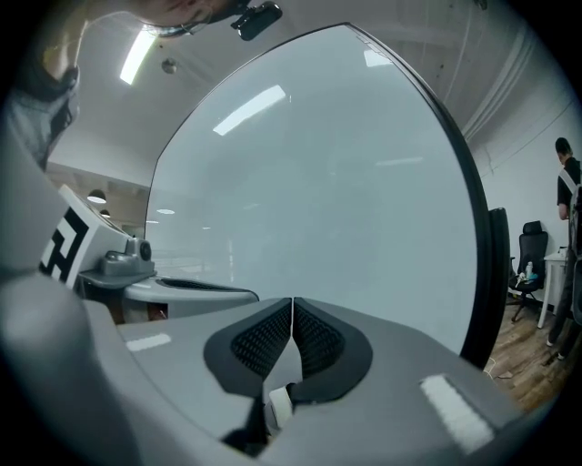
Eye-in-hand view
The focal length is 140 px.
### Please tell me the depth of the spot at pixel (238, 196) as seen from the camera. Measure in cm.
Somewhere near 20.0 cm.

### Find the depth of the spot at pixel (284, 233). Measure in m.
Depth: 0.160 m.

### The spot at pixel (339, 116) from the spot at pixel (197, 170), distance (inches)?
It comes to 12.8 in.

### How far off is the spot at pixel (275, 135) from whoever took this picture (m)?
Roughly 0.177 m.

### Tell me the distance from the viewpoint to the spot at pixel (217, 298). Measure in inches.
Estimated at 3.4 in.

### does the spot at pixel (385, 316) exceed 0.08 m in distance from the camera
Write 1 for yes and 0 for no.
1

